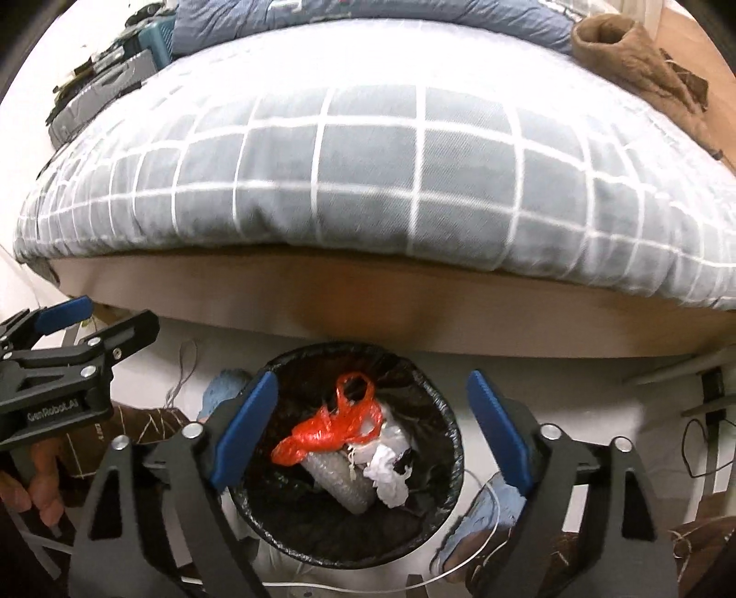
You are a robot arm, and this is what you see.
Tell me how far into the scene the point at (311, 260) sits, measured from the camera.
approximately 19.6 centimeters
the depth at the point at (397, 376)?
approximately 33.2 centimeters
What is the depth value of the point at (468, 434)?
approximately 49.7 centimeters
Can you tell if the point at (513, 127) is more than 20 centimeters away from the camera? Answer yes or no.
no
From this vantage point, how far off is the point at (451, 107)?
approximately 11.7 centimeters
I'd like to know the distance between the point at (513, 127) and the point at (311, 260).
approximately 15.5 centimeters
